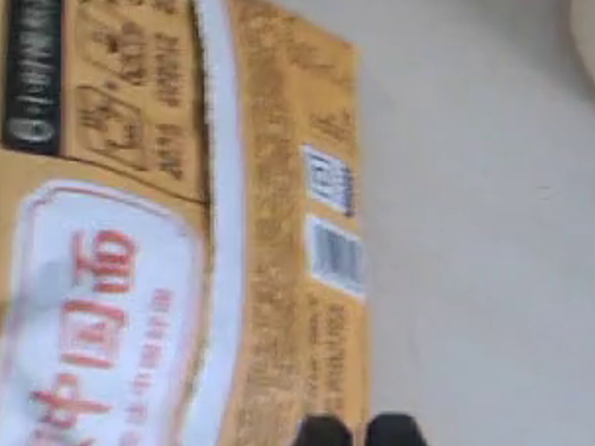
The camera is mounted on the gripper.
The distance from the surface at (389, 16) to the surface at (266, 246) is 13.9 cm.
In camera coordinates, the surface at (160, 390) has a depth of 19.4 cm.
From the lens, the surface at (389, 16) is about 33.2 cm away.
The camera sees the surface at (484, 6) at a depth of 34.0 cm.
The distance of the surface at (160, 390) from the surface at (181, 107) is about 6.4 cm.
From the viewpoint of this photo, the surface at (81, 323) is 18.4 cm away.
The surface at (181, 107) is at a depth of 21.8 cm.
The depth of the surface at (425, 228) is 30.4 cm.
